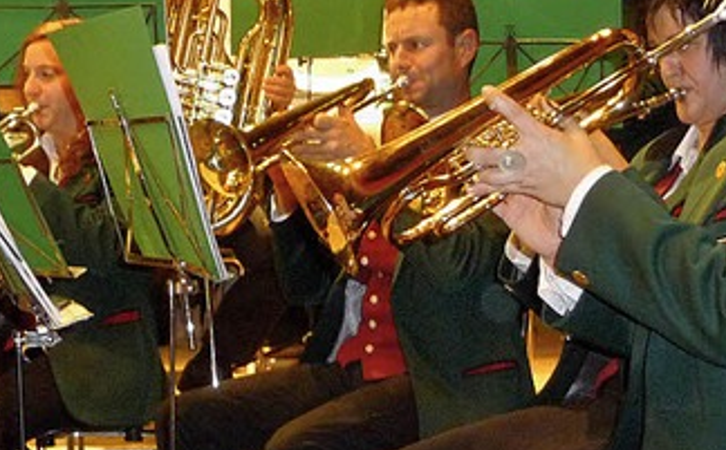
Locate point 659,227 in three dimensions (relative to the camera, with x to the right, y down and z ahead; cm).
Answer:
(36, 0, 219)

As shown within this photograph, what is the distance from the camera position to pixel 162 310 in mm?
5046

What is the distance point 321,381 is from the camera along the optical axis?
4237 millimetres

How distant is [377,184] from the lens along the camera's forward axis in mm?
3125

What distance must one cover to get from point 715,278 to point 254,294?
3069 millimetres

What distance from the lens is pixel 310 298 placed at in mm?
4360

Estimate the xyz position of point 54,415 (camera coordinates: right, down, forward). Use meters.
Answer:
(-0.74, 0.46, 4.35)

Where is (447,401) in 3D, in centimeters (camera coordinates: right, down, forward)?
(17, 37, 376)

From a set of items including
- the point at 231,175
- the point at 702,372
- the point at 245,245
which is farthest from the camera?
the point at 245,245

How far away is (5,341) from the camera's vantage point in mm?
4614

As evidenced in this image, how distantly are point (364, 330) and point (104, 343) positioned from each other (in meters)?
0.64

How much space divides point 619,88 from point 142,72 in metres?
0.76

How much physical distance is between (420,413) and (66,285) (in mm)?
1042

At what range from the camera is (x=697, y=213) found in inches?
96.0

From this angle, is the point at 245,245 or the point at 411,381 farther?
the point at 245,245

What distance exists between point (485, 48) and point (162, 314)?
1294 millimetres

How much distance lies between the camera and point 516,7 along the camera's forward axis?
14.7 ft

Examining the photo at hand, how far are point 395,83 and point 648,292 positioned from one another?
6.11 feet

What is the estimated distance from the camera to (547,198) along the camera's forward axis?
89.7 inches

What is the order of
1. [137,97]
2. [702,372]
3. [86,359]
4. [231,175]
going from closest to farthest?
[702,372] → [137,97] → [231,175] → [86,359]

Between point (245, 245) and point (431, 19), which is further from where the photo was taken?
point (245, 245)

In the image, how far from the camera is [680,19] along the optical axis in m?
3.13

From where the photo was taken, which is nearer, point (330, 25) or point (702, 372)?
point (702, 372)
